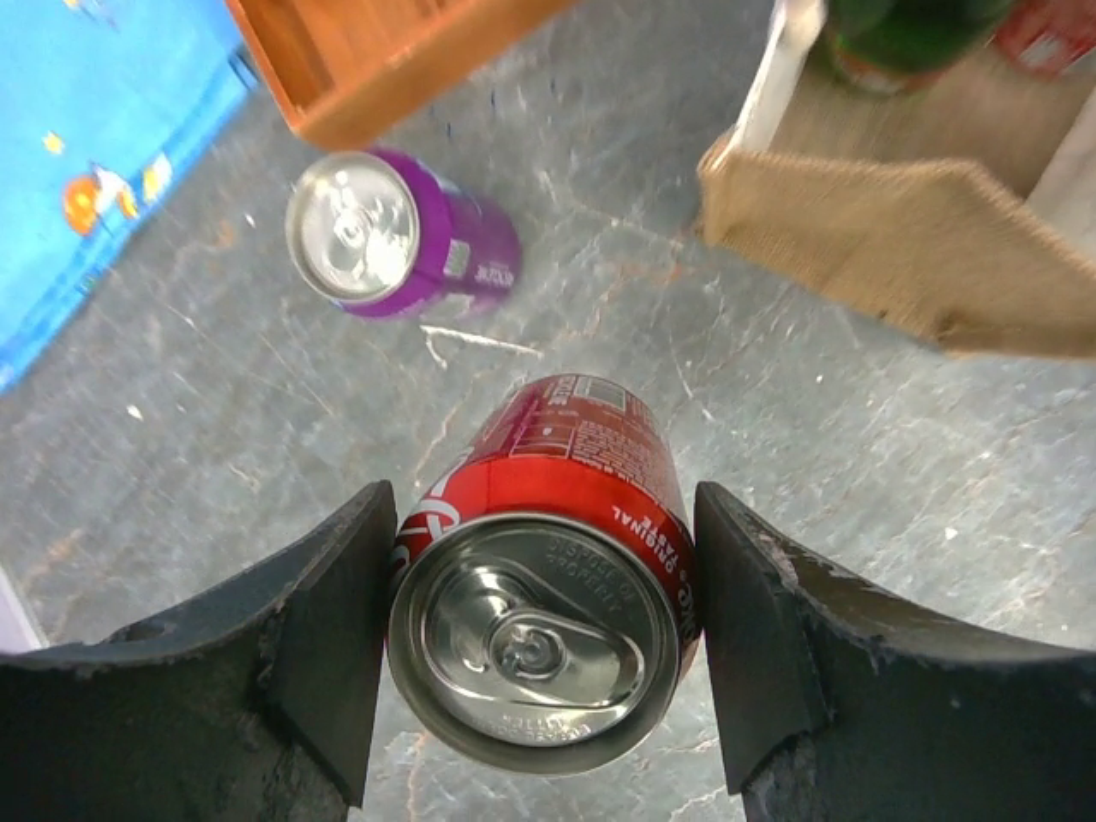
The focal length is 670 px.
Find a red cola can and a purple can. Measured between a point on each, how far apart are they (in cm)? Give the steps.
Red cola can: at (545, 632), depth ≈ 11.8 cm
Purple can: at (389, 240), depth ≈ 24.3 cm
Gap in the image plane ≈ 11.7 cm
Depth gap = 24.3 − 11.8 = 12.5 cm
Straight-line distance = √(gap in the image plane² + depth gap²) = √(11.7² + 12.5²) = 17.1 cm
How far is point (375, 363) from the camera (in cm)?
37.2
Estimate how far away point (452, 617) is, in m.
0.121
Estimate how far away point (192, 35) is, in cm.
36.6
